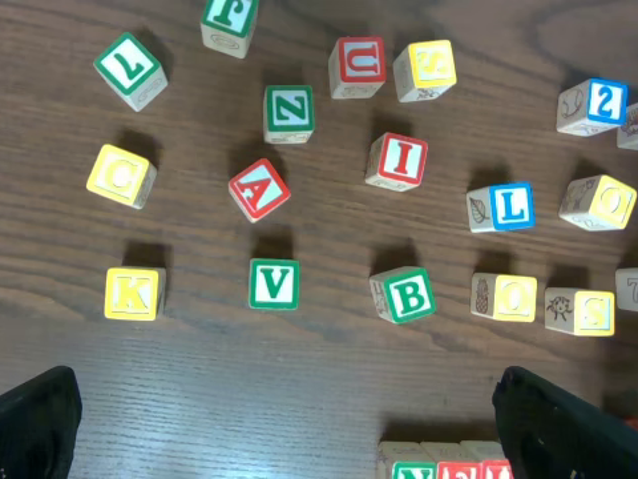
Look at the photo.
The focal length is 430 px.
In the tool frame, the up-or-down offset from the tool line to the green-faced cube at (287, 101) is 0.030 m up.
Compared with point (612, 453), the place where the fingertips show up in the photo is higher.
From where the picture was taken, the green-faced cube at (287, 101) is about 0.273 m away.
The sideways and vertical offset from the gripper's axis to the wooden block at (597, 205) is 0.216 m to the right and 0.036 m down.
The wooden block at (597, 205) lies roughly 0.300 m from the fingertips.
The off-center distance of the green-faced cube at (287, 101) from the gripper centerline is 0.003 m to the right.
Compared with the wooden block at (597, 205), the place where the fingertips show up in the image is lower.
